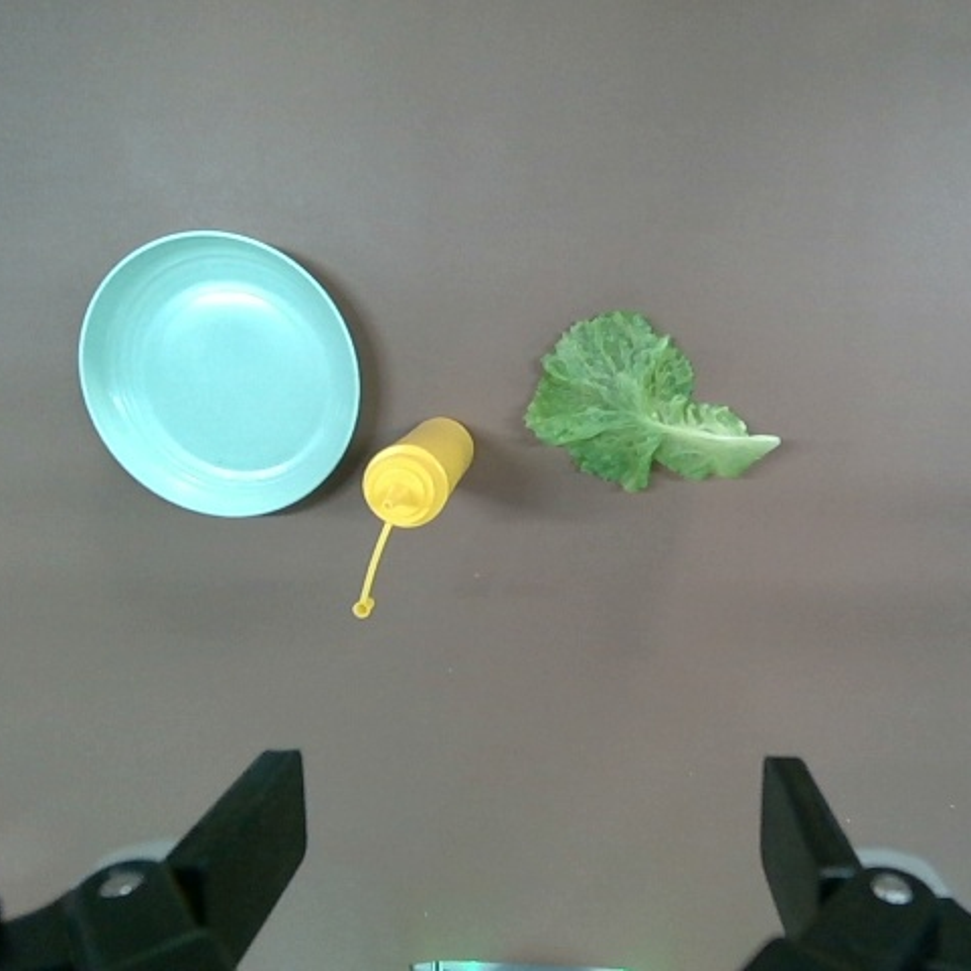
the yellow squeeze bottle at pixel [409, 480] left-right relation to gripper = Left
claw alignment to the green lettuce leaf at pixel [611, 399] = Right by 1 inch, up by 3 inches
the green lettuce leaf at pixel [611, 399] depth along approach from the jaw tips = 16 inches
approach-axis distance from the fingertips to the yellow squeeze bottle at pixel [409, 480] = 11 inches
